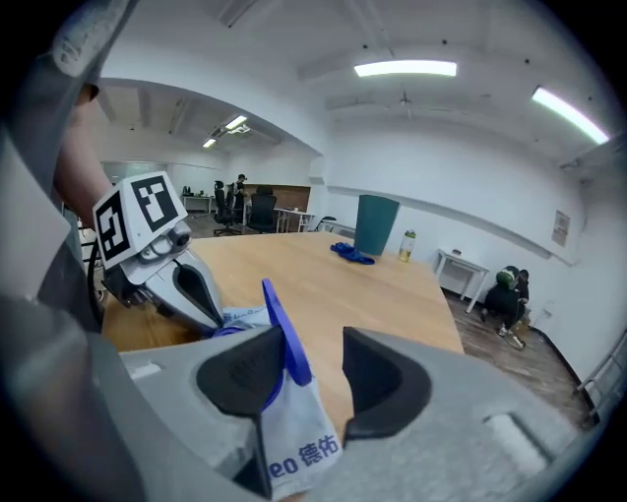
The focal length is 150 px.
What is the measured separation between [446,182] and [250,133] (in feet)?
17.022

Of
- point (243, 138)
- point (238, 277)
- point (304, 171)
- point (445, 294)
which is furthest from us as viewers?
point (243, 138)

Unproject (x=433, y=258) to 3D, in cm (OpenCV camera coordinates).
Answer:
(216.1, 13.1, 223.5)

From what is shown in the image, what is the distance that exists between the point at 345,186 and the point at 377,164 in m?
0.771

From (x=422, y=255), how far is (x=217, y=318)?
9.991ft

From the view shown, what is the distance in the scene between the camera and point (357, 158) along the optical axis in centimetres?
269.0

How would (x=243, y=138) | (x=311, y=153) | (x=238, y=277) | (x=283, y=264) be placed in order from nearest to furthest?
1. (x=238, y=277)
2. (x=283, y=264)
3. (x=311, y=153)
4. (x=243, y=138)

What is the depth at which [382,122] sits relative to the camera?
2.233 m

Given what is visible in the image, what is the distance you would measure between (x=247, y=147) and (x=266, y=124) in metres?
3.710

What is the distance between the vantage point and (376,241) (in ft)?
2.298

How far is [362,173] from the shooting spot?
106.12 inches

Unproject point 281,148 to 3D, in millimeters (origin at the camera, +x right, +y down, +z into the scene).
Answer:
(-953, -3005, 3781)

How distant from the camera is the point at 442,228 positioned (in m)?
2.089

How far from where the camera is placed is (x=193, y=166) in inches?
167.53

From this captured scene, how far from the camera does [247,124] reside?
9.329ft

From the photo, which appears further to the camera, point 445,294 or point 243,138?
point 243,138

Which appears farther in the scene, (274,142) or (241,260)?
(274,142)

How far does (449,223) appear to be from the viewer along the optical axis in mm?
2006

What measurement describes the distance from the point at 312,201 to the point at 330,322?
3450mm

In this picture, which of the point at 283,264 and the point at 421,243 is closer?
the point at 283,264

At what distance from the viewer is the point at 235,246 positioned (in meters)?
0.485

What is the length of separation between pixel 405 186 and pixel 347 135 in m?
1.669

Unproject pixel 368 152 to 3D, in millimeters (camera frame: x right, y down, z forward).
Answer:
(1092, -1974, 2532)
